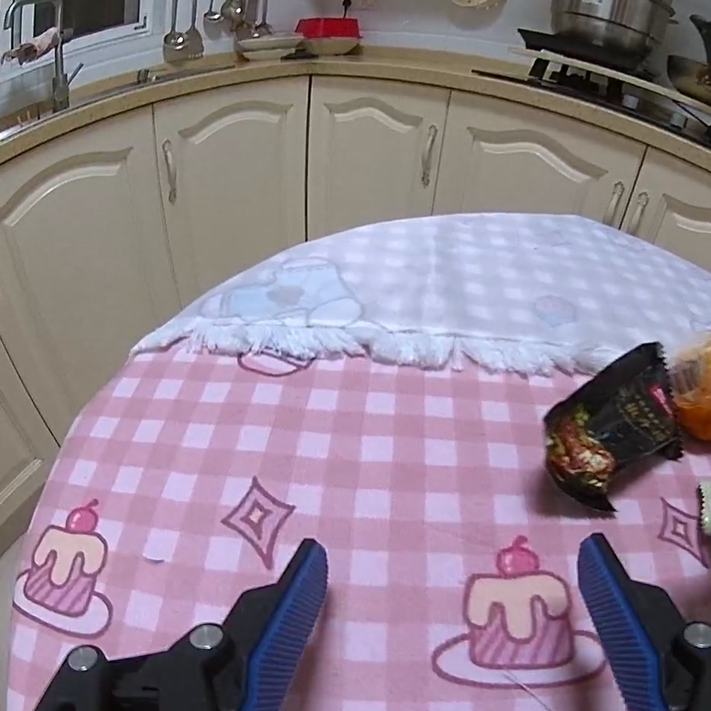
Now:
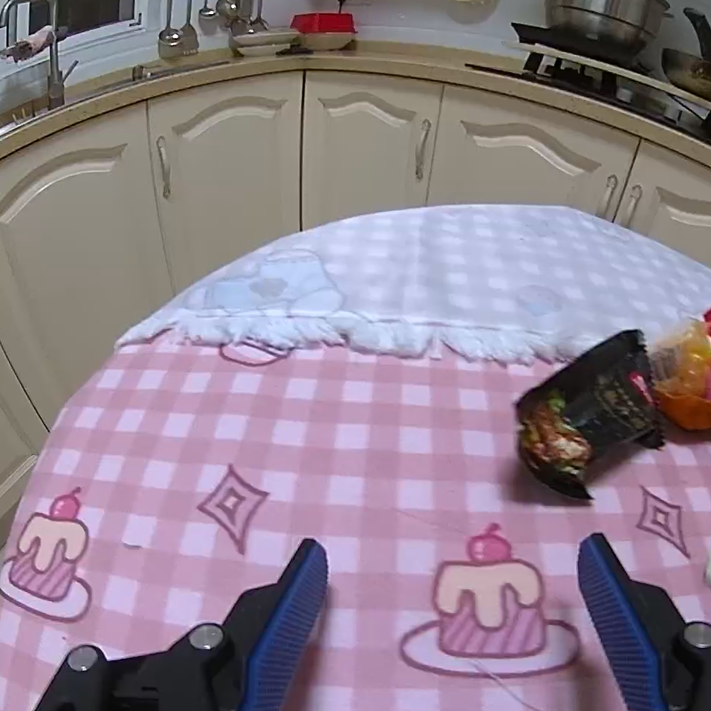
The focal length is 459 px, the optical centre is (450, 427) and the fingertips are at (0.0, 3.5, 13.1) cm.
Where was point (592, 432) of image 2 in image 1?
[614, 444]
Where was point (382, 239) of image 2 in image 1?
[397, 248]
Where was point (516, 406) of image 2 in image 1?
[544, 420]
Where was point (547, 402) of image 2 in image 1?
[573, 415]
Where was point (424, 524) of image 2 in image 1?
[452, 537]
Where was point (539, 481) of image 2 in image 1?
[564, 493]
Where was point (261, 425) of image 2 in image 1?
[284, 437]
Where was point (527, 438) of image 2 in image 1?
[553, 452]
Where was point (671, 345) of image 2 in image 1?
[692, 357]
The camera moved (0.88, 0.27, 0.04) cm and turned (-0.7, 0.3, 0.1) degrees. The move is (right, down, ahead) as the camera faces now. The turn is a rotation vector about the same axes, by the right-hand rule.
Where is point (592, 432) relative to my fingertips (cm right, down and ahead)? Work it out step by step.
Match in image 1: (614, 444)
Lens distortion: too large to triangulate
Depth by eye: about 16.9 cm
Right of the camera: about 5.4 cm
Down from the camera: about 0.2 cm
Offset = (right, down, depth) - fingertips = (5.4, 0.2, 16.9) - (0.0, 3.5, 13.1) = (5.4, -3.3, 3.8) cm
Between the fingers? no
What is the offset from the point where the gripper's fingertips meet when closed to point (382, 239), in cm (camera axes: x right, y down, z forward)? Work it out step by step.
Match in image 1: (397, 248)
Lens distortion: too large to triangulate
Depth by eye: about 28.0 cm
Right of the camera: about -4.5 cm
Down from the camera: about -12.3 cm
Offset = (right, down, depth) - fingertips = (-4.5, -12.3, 28.0) - (0.0, 3.5, 13.1) = (-4.5, -15.8, 14.9) cm
Between the fingers? no
